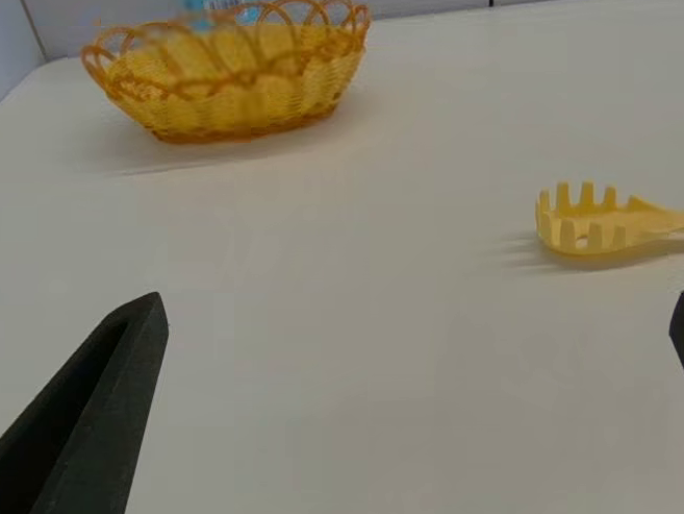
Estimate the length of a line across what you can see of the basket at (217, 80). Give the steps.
Real span: about 15.9 cm
Opposite edges: (107, 96), (363, 49)
Apparent span = sqrt((363 - 107)^2 + (96 - 49)^2) = 260 px
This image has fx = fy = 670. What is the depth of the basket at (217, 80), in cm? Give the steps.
Depth = focal length * real span / apparent span = 670 * 15.9 / 260 = 41.0 cm
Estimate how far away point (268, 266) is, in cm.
31.6
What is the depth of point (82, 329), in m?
0.29
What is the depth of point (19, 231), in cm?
37.0
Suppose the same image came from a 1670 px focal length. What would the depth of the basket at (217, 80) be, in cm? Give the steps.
Depth = focal length * real span / apparent span = 1670 * 15.9 / 260 = 102.1 cm
